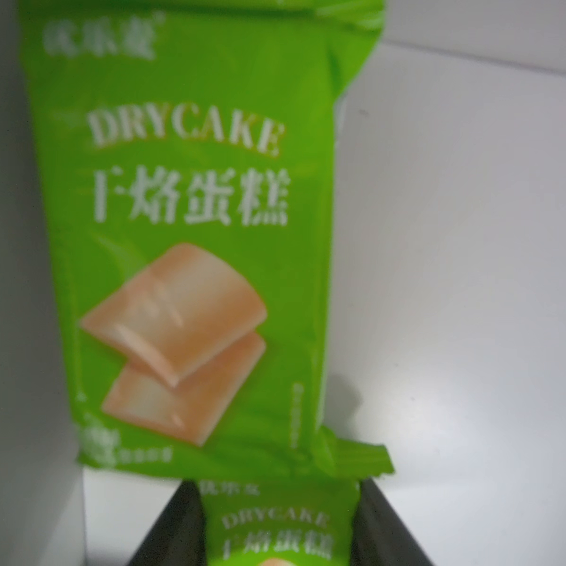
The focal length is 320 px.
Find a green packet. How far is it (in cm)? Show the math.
Position in the image: (274, 523)
Opposite edges: (205, 522), (352, 522)
Apparent span = 352 - 205 = 147 px
Actual span ≈ 3.2 cm
Distance = focal length · actual span / apparent span = 320 · 3.2 / 147 = 7.0 cm
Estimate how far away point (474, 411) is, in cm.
8.1
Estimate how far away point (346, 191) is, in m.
0.068
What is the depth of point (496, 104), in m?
0.062
